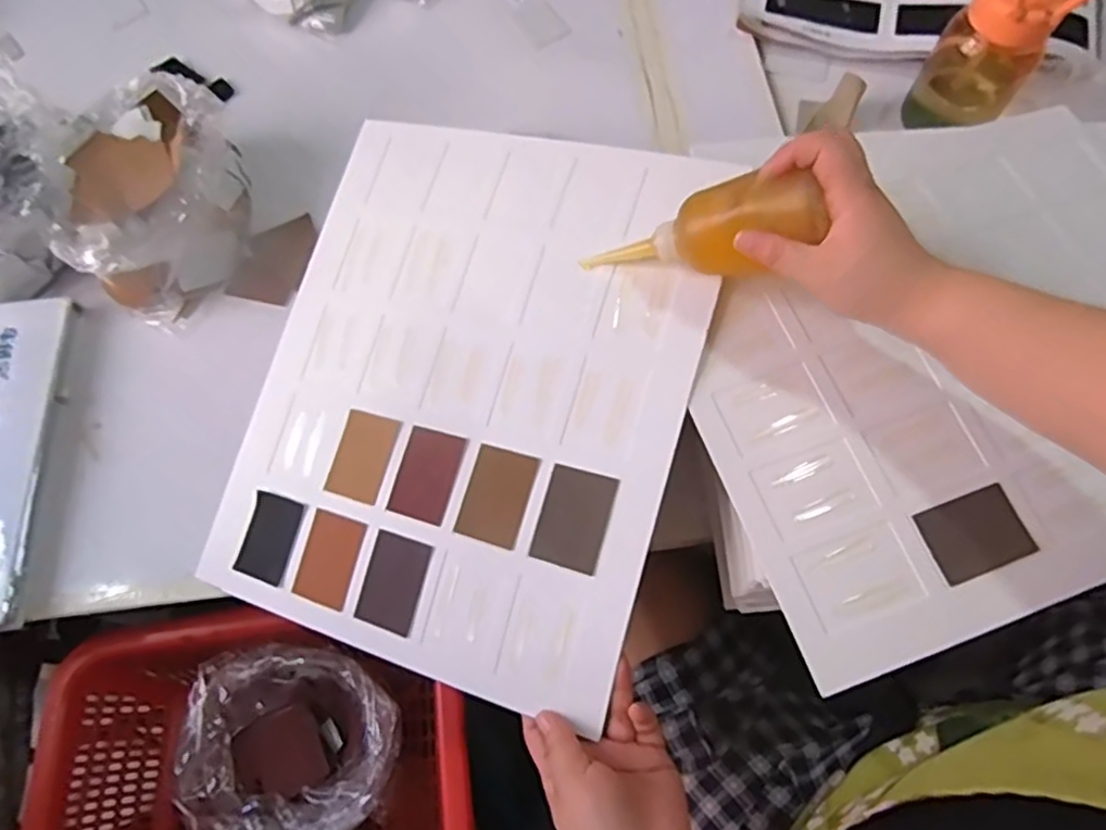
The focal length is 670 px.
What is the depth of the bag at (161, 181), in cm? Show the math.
Endpoints: (155, 68), (157, 325)
Actual span ≈ 25.1 cm
Span in pixels = √((157 - 155)² + (325 - 68)²) = 257 px
Depth = focal length × actual span / span in pixels = 670 × 25.1 / 257 = 65.4 cm
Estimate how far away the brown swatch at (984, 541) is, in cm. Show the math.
Endpoints: (930, 552), (1018, 515)
Actual span ≈ 6.1 cm
Span in pixels = √((1018 - 930)² + (552 - 515)²) = 95 px
Depth = focal length × actual span / span in pixels = 670 × 6.1 / 95 = 43.0 cm
